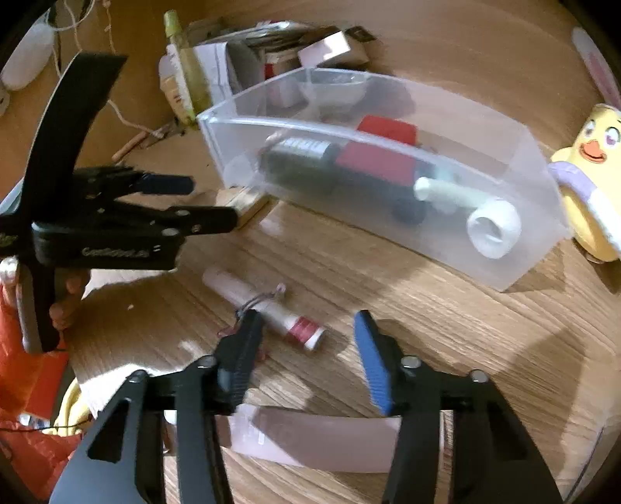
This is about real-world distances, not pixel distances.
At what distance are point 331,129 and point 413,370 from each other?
11.8 cm

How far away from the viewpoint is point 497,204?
0.088 m

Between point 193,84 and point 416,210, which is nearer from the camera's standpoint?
point 416,210

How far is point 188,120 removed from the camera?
32.2 cm

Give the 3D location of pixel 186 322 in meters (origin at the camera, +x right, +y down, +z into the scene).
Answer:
(-0.080, 0.043, 0.142)

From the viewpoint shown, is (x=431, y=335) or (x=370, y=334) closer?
(x=370, y=334)

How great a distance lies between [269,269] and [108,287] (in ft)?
0.523

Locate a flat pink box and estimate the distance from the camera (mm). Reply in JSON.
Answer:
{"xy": [314, 438], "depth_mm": 90}

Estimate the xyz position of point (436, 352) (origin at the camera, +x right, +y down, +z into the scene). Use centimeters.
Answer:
(7.5, 5.5, 11.5)

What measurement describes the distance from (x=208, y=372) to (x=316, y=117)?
0.979 ft

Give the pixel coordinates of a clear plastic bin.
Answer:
(516, 271)

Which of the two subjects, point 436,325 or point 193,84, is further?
point 193,84

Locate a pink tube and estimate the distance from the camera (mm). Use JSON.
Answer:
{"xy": [268, 306], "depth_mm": 130}

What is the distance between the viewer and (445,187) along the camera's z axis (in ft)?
0.334

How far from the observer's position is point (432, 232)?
0.132 metres

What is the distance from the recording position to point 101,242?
8.2 centimetres

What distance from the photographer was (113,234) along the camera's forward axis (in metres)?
0.085

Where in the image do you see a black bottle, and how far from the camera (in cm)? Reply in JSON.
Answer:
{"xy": [299, 163], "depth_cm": 14.9}

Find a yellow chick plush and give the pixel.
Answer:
(590,175)

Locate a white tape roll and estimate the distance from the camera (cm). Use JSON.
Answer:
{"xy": [493, 229], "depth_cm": 10.0}

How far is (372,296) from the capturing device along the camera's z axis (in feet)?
0.463

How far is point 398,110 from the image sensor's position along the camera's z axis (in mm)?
210

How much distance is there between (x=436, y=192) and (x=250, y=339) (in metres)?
0.113
